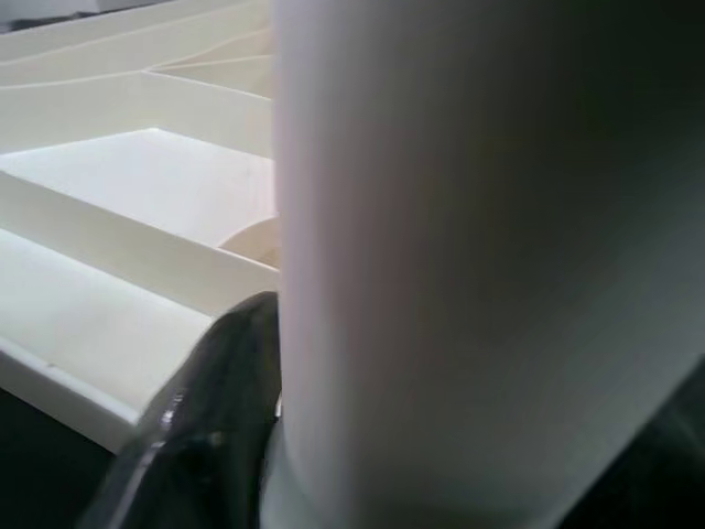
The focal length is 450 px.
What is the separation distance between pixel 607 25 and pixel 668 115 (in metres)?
0.012

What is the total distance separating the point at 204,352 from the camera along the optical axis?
0.216 feet

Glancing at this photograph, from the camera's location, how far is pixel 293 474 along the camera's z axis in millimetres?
63

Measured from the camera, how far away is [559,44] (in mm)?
44

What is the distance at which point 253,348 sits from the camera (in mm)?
68

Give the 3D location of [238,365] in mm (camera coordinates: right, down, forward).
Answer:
(-17, 15, 65)

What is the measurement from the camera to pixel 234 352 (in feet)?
0.217

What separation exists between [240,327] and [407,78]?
0.046 meters

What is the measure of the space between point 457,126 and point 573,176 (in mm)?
14

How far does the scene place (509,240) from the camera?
52mm

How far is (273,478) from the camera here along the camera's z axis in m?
0.063

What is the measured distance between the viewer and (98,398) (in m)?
0.102

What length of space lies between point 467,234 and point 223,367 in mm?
39

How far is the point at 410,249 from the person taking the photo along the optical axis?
5.2 cm

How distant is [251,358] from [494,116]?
0.047m

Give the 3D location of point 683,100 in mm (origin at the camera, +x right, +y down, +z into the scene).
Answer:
(34, -16, 45)

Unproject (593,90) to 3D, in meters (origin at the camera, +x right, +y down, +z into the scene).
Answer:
(0.025, -0.017, 0.045)

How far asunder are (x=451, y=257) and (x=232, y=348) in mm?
35
